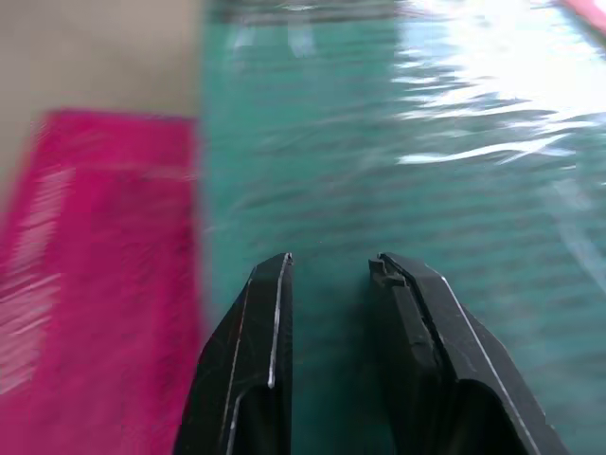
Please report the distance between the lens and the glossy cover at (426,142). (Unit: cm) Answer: about 13 cm
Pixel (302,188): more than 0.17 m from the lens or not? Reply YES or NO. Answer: NO
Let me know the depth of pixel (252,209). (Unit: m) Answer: about 0.11 m
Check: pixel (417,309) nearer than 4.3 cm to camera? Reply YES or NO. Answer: NO
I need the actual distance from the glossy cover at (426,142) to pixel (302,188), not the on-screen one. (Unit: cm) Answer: about 5 cm
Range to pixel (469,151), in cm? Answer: about 13 cm
